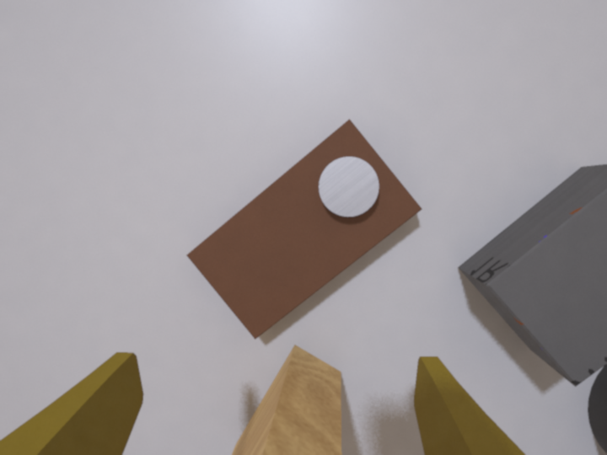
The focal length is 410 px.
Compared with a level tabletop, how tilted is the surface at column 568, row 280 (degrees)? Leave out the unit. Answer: 0
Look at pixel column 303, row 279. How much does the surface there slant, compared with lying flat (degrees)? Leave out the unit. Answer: 0
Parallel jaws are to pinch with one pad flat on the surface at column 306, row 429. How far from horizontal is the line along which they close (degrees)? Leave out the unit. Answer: 0
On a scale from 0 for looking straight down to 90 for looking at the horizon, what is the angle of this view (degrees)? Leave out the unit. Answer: 7
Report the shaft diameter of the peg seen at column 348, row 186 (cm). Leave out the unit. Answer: 2.4
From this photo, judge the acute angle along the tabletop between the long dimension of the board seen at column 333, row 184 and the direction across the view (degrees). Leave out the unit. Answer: 39
